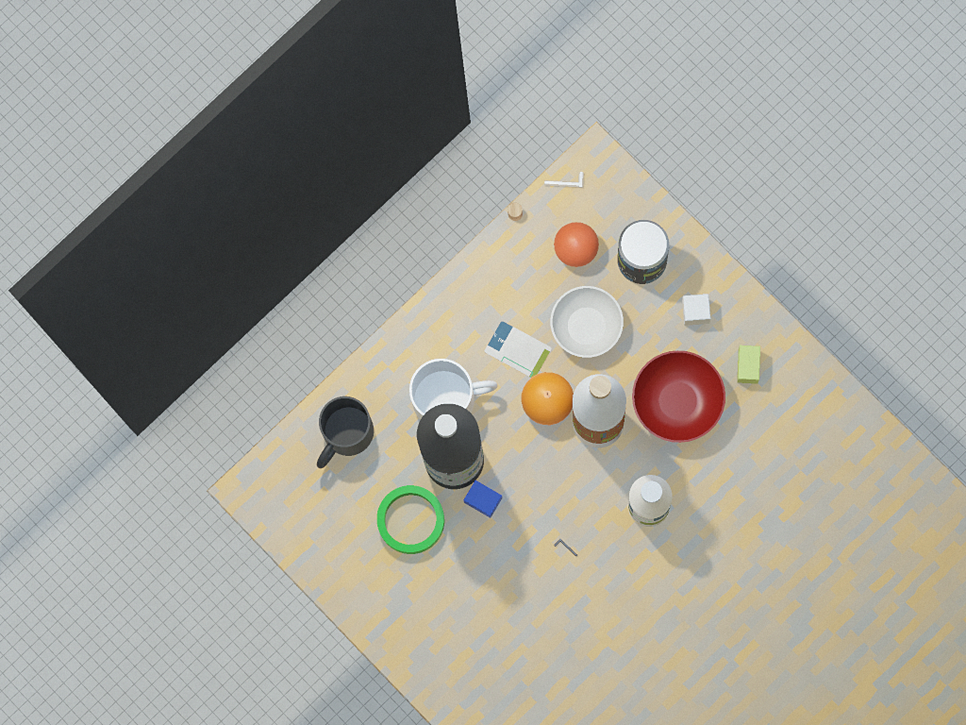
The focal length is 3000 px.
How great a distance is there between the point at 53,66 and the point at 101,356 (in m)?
0.919

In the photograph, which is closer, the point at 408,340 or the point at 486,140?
the point at 408,340

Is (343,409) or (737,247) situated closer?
(343,409)

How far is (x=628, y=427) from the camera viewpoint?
173.89 inches

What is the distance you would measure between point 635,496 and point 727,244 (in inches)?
46.70

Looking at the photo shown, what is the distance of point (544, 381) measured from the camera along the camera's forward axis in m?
4.364

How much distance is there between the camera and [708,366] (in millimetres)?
4393

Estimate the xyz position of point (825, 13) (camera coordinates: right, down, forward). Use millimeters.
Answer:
(623, -634, 5448)

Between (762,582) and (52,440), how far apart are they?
1538mm

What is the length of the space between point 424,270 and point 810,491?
47.35 inches

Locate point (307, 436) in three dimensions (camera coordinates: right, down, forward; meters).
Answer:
(-0.260, 0.109, 4.428)

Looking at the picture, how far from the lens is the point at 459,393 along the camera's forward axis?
442.9 cm

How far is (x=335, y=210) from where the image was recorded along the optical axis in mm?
5170

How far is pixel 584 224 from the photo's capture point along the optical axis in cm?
442.6

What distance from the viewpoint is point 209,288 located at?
4.929 meters

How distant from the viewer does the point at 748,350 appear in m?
4.398

